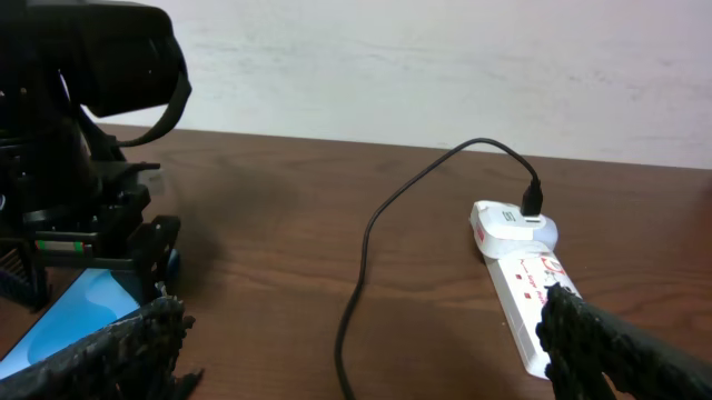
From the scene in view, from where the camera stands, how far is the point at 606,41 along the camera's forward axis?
1.675ft

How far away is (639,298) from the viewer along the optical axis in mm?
332

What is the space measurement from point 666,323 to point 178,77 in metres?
0.439

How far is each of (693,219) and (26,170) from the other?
66.7 centimetres

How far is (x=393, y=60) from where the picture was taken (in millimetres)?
542

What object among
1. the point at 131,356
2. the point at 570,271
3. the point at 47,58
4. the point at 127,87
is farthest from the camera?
the point at 570,271

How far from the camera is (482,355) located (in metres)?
0.275

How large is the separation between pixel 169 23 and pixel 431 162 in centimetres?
41.1

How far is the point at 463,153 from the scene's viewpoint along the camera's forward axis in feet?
1.954

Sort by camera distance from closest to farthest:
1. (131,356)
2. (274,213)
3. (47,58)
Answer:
1. (131,356)
2. (47,58)
3. (274,213)

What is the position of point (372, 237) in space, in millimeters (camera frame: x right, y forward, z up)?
(21, 397, -43)

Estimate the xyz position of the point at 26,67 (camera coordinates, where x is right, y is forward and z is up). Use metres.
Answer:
(-0.172, 0.188, 0.069)

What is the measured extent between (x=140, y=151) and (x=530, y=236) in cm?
56.2

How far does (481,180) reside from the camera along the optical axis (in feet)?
1.696

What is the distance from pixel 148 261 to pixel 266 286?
0.110 metres

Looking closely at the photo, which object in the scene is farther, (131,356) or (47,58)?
(47,58)

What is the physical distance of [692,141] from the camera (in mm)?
575

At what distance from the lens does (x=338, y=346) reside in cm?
27.9

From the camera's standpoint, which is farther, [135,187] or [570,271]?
[570,271]

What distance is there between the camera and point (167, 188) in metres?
0.473

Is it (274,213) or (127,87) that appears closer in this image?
(127,87)

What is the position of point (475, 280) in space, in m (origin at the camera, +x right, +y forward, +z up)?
(0.118, 0.345, -0.079)

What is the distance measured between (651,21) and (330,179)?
0.494m
